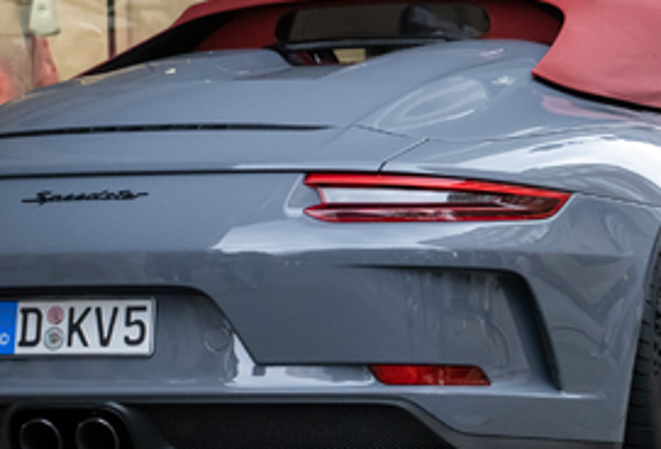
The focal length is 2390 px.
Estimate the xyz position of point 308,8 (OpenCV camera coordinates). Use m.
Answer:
(-0.05, -0.54, 5.97)

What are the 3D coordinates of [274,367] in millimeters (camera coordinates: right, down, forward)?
(-109, 277, 4643)

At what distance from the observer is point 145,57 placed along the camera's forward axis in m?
6.04

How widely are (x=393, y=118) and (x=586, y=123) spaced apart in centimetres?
45

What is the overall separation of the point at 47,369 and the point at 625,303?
1170mm

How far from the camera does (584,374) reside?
4762 millimetres

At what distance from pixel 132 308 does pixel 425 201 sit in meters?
0.62

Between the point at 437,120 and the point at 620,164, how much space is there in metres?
0.40

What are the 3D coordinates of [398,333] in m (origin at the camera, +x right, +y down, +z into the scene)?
(0.13, 0.21, 4.59)

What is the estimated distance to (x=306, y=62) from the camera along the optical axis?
571cm

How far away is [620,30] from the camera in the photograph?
551 centimetres

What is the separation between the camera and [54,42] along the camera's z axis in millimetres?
9265

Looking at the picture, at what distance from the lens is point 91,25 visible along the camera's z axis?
9.41 m

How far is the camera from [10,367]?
4802 mm

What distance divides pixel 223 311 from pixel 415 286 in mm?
379

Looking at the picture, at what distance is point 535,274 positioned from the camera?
4663 mm

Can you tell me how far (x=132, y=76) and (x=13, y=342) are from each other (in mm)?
900

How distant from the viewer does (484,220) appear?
4646 millimetres
